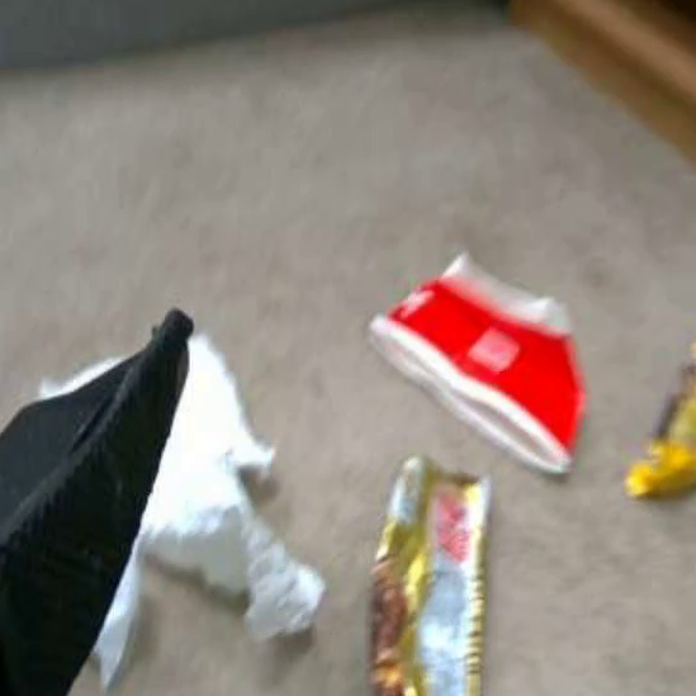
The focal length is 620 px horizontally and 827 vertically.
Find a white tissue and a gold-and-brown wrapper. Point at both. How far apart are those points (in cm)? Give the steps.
White tissue: pixel (203, 528), depth ≈ 30.7 cm
Gold-and-brown wrapper: pixel (427, 606), depth ≈ 30.9 cm
Gap across the image ≈ 11.6 cm
Depth gap = 30.9 - 30.7 = 0.2 cm
Straight-line distance = √(gap across the image² + depth gap²) = √(11.6² + 0.2²) = 11.6 cm
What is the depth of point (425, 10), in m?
0.897
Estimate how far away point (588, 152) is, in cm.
68.7
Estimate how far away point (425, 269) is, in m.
0.494
